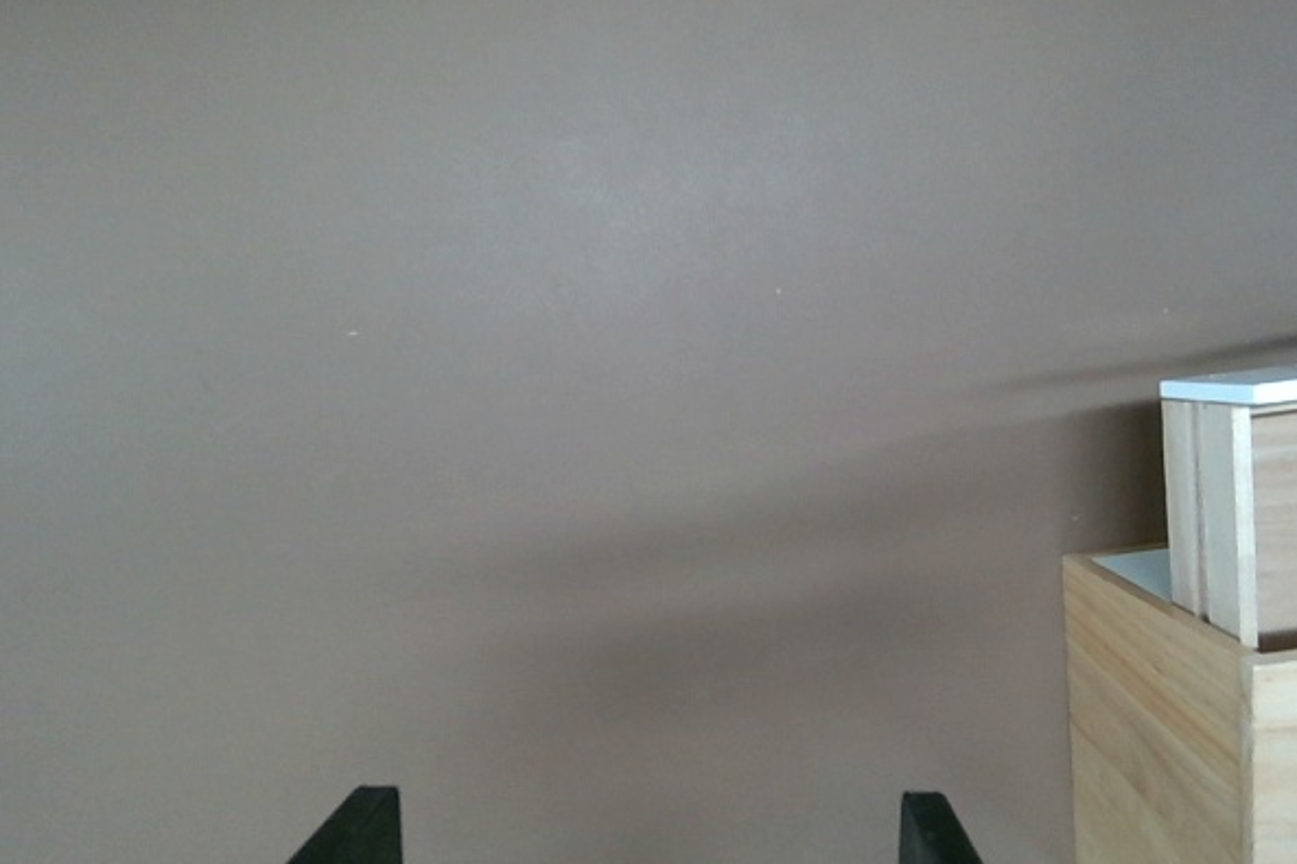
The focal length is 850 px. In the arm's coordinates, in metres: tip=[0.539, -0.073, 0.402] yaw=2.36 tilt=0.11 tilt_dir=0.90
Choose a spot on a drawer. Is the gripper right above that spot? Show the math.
Drawer: at (1289, 504)
Going straight down, the gripper lands at: (683, 460)
Gap right in the picture ≈ 0.328 m
Gap up in the picture ≈ -0.011 m
Picture right, in the arm's axes = (cos(yaw), sin(yaw)) = (cos(2.36), sin(2.36)) = (-0.710, 0.704)
Picture up, in the arm's axes = (-sin(yaw), cos(yaw)) = (-0.704, -0.710)
Move = gap right · picture right + gap up · picture up = 0.328 · (-0.710, 0.704) + (-0.011) · (-0.704, -0.710) = (-0.225, 0.239) m
New position = tip + move = (0.539, -0.073) + (-0.225, 0.239) = (0.314, 0.166) m
Length of the move = √((-0.225)² + 0.239²) = 0.328 m
Lined up (within 0.02 m)? 0.328 ≥ 0.02, so no
